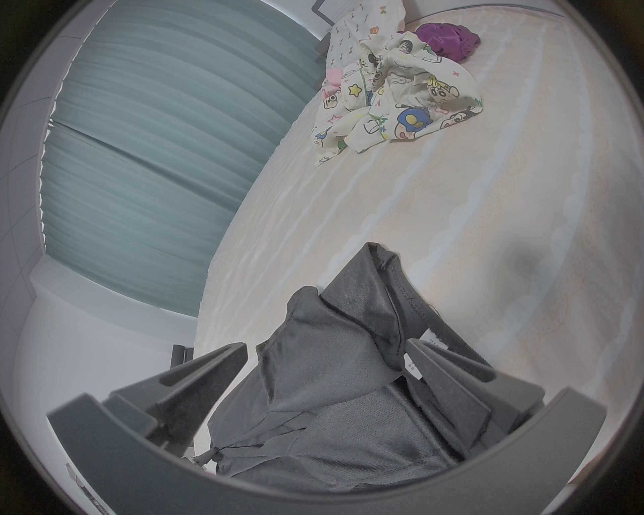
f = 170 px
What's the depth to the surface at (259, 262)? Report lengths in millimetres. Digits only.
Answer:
393
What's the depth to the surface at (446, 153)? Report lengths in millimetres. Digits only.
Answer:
137
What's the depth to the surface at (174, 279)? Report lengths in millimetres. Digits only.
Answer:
1654
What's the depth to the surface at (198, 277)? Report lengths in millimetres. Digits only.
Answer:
1772
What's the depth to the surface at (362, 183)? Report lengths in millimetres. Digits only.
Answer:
218
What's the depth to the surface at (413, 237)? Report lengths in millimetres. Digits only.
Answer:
143
